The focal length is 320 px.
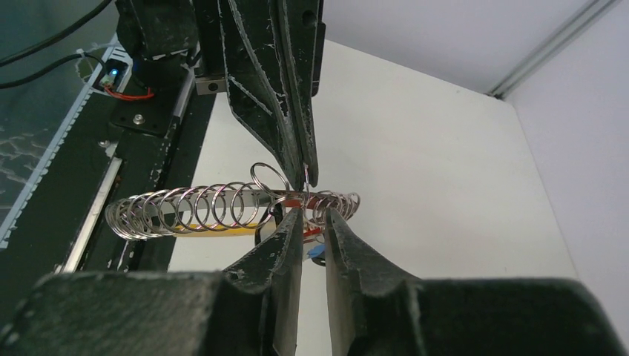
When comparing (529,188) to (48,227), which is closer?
(48,227)

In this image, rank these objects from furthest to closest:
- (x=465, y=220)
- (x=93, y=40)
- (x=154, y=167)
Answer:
(x=465, y=220)
(x=93, y=40)
(x=154, y=167)

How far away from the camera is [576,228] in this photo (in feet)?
2.025

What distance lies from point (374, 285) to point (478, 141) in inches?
28.38

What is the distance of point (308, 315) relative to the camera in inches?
15.62

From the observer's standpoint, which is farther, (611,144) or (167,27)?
(611,144)

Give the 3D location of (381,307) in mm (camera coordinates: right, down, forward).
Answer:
(8, 17, 41)

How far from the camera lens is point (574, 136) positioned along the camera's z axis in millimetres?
657

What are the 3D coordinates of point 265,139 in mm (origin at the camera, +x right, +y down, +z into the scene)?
(-29, -22, 182)

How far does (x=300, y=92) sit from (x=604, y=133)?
715mm

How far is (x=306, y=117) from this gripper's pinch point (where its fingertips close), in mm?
47

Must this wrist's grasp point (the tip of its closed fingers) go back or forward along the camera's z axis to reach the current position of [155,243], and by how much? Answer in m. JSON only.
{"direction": "forward", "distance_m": 0.229}

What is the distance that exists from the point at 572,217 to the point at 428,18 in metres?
0.513

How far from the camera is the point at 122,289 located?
3.3 centimetres

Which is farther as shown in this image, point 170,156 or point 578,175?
point 578,175

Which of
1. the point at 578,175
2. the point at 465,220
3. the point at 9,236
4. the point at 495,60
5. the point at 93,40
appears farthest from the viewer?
the point at 495,60

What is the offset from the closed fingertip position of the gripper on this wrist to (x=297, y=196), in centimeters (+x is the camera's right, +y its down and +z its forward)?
(-0.8, -0.8, 1.2)

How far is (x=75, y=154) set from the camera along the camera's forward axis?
0.387 metres

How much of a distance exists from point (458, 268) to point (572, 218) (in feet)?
1.024

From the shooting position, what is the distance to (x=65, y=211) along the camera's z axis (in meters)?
0.355

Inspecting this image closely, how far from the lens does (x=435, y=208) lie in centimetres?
55.6

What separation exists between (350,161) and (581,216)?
47.4cm

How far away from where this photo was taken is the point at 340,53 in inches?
26.66

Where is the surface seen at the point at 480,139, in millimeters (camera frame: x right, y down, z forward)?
(359, -86, 700)

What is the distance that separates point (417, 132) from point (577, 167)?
1.089 ft

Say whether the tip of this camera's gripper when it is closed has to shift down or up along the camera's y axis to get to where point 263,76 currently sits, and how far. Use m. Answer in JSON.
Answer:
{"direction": "up", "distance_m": 0.066}

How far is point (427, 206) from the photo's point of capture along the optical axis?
1.812 ft
